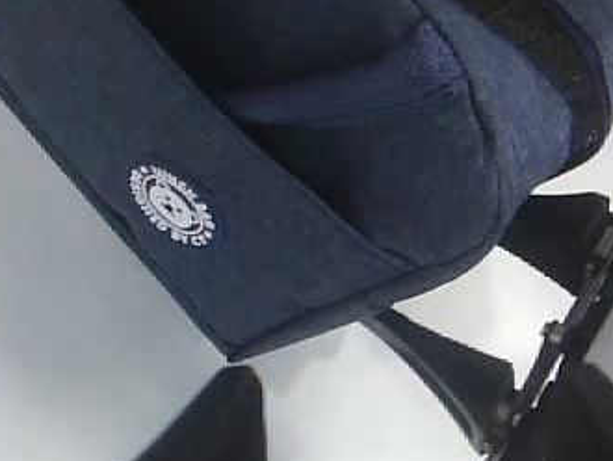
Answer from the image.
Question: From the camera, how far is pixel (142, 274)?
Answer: Approximately 38.0 cm

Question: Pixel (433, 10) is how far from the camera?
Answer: Approximately 21.8 cm

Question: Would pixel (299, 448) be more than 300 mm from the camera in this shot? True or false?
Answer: True

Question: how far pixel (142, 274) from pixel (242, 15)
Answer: Approximately 15.6 cm

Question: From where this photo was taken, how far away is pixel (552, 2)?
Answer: Approximately 27.1 cm

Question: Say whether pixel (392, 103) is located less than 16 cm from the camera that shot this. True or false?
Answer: False

